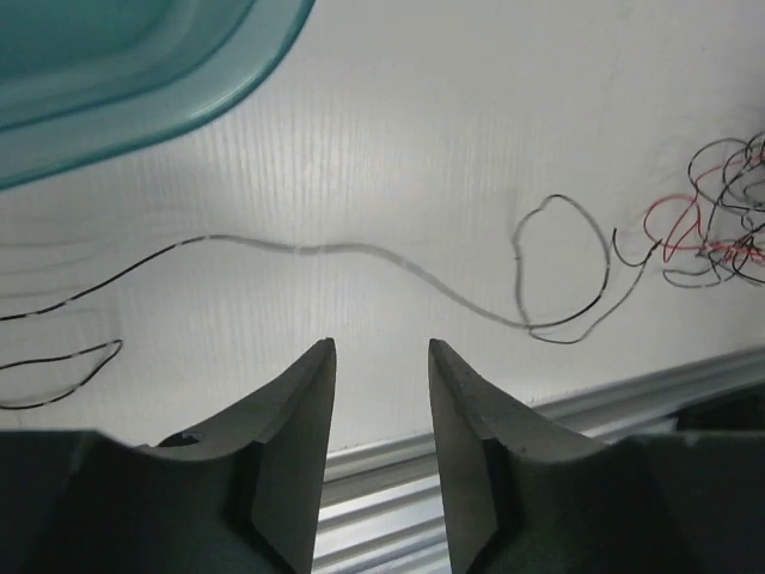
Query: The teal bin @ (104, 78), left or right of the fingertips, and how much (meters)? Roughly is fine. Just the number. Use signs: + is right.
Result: -0.11
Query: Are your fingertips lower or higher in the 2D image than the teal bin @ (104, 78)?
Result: lower
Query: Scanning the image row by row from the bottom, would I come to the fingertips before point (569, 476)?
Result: no
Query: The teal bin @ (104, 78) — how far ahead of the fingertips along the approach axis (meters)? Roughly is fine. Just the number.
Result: 0.12
